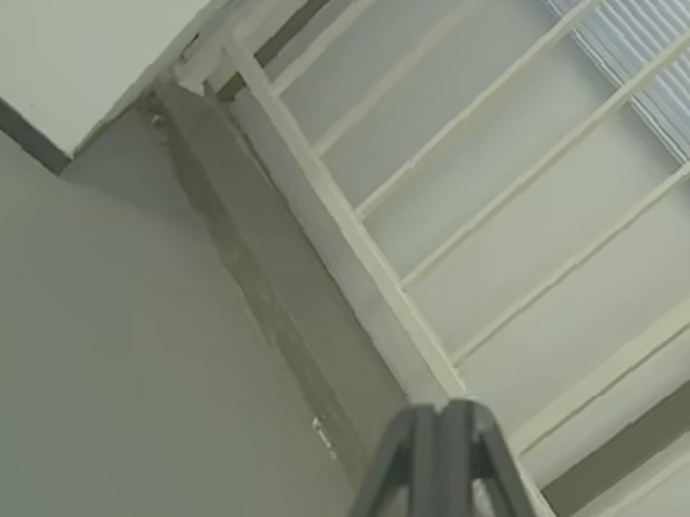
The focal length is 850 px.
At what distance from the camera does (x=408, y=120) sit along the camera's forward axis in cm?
135.8

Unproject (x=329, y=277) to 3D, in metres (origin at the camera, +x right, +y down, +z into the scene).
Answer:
(-0.024, 0.035, 1.501)

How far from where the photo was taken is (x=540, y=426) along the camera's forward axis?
1207 mm

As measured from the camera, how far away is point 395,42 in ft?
4.538

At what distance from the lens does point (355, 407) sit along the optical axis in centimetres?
133.7

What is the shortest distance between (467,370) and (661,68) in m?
0.525

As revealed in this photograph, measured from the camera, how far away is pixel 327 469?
138.0cm

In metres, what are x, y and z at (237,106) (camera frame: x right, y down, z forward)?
(-0.190, -0.276, 1.576)

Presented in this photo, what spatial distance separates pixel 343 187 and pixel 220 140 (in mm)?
308

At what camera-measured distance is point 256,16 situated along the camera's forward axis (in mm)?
1466

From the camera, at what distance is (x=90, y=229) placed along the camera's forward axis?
140.6 cm

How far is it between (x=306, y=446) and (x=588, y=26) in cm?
79.3

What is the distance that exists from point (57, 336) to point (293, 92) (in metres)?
0.583

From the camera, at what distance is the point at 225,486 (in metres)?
1.170

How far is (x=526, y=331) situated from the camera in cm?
122.2

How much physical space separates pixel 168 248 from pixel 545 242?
2.229ft

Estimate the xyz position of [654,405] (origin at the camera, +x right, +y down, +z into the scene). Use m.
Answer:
(0.442, 0.212, 1.152)
